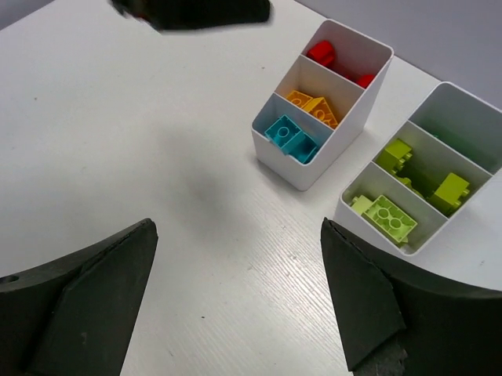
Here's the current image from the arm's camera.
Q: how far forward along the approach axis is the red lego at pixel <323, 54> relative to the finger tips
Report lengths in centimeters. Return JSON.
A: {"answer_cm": 28.9}
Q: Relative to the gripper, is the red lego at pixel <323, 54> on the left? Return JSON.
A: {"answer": false}
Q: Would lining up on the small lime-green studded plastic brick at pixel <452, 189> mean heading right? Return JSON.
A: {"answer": true}
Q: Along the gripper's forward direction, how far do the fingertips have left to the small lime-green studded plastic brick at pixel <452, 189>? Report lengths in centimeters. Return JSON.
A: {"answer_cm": 10.6}
